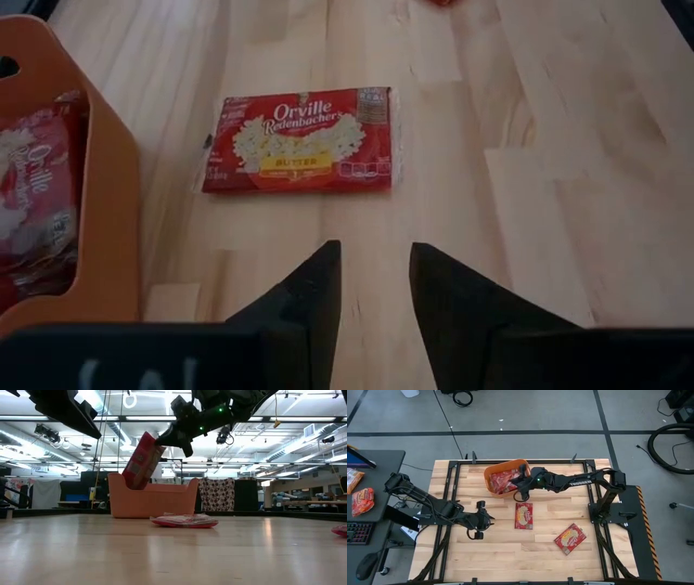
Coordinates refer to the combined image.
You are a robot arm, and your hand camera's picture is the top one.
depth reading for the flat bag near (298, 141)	30 cm
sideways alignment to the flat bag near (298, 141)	5 cm left
